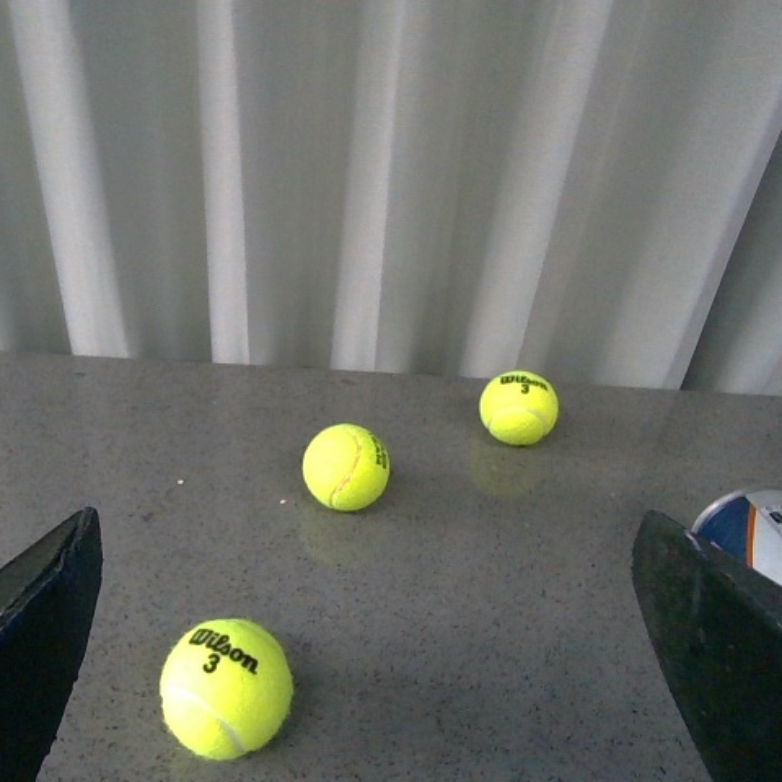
To line the gripper up with the tennis can, it needs to move 216mm right.
The axial distance from the jaws to the tennis can is 162mm.
